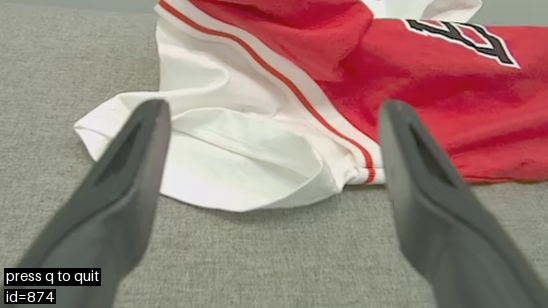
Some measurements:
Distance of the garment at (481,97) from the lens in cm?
about 27.2 centimeters
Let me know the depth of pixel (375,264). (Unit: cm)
about 21.6 centimeters
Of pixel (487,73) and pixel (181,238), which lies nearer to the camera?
pixel (181,238)
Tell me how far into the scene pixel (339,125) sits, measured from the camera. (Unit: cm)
about 26.6 centimeters
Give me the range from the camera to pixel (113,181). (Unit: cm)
about 8.2 centimeters
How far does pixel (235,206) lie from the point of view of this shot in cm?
about 21.9 centimeters
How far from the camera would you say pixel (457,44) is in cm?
about 26.5 centimeters
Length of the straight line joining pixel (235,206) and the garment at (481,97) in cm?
about 14.5 centimeters
